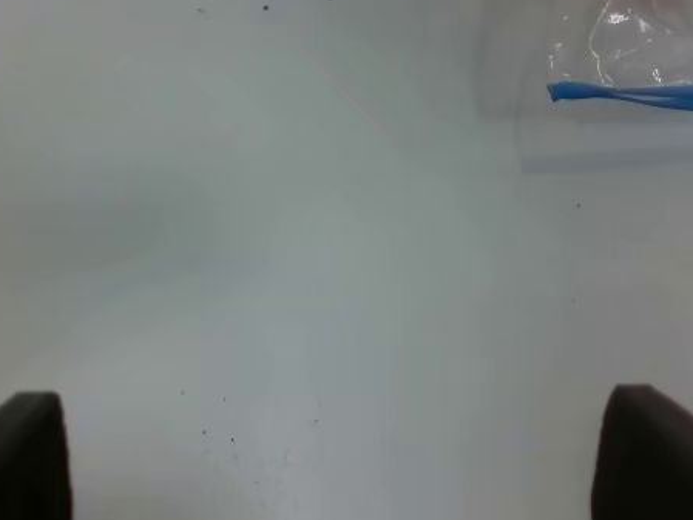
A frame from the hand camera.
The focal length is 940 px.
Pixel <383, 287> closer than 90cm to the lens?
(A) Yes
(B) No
A
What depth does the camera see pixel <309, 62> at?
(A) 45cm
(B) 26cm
A
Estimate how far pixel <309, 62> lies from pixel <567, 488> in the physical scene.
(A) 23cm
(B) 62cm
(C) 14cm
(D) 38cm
A
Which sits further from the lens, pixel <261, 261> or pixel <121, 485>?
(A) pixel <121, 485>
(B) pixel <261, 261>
B
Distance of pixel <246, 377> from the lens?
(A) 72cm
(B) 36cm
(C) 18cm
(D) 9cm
B
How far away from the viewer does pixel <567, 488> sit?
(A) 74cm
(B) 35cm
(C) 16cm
B
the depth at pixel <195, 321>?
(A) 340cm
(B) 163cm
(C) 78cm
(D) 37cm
D
